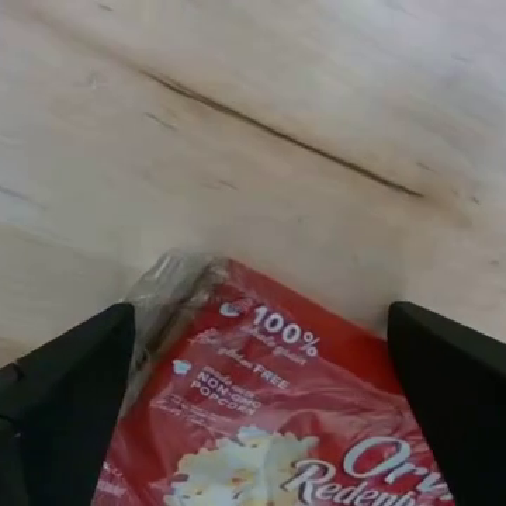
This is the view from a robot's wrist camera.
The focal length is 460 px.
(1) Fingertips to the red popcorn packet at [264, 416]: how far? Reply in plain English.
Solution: Distance from the claw tips to the red popcorn packet at [264, 416] is estimated at 0.024 meters.
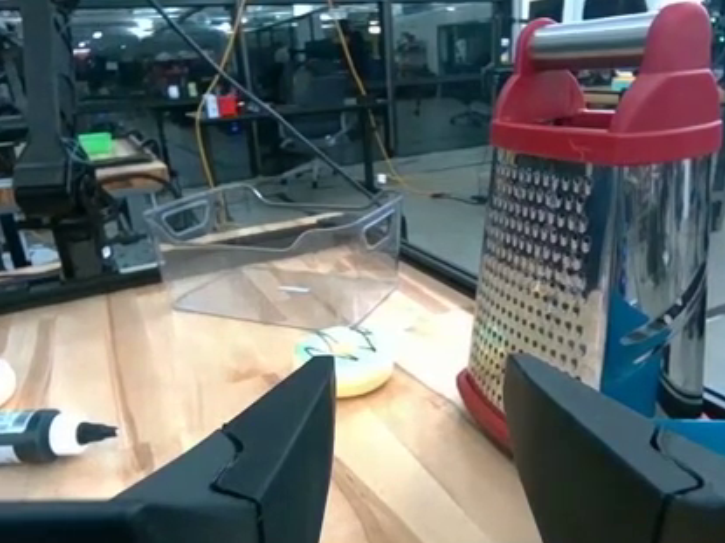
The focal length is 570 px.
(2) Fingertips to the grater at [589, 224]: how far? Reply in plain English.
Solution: Distance from the claw tips to the grater at [589, 224] is estimated at 0.201 meters.
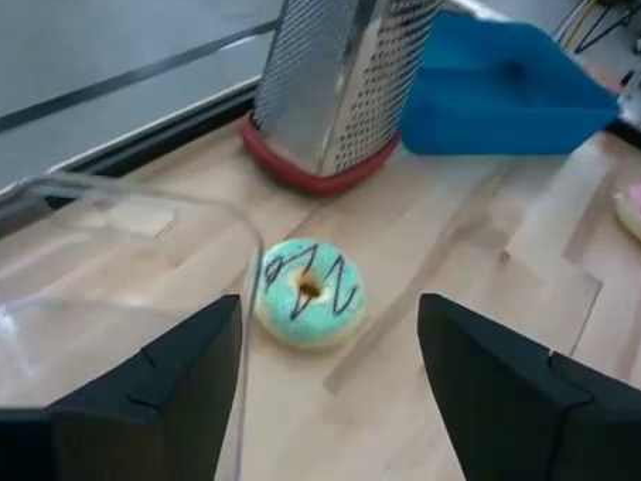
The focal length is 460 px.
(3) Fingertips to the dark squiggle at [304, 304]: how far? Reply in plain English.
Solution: Distance from the claw tips to the dark squiggle at [304, 304] is estimated at 0.195 meters.
